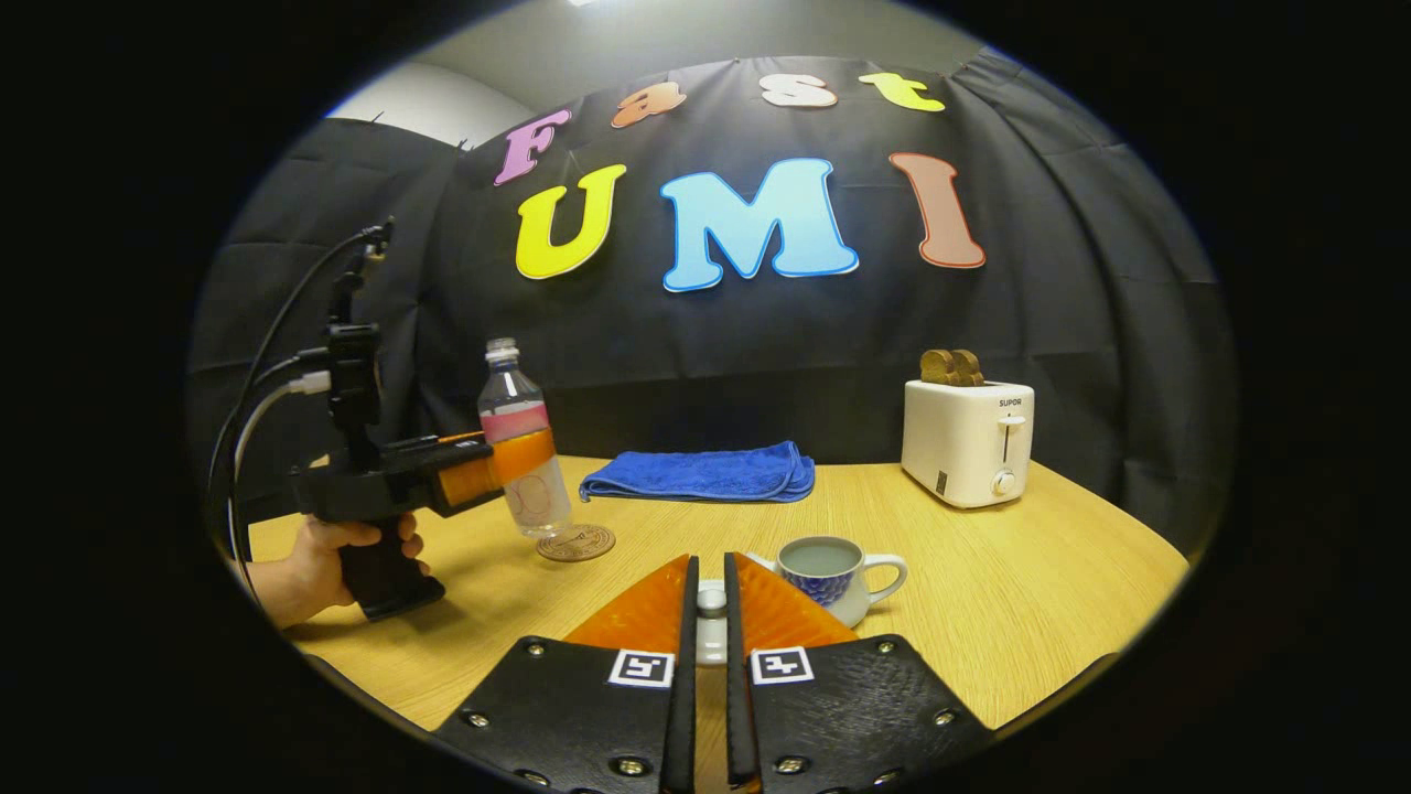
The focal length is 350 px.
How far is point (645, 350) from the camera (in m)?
0.625
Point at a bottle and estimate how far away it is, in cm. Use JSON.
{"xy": [512, 398], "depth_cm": 24.8}
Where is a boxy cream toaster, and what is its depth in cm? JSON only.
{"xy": [967, 433], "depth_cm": 31.3}
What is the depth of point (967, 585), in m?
0.194
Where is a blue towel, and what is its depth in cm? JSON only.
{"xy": [752, 475], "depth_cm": 49.2}
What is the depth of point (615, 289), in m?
0.622
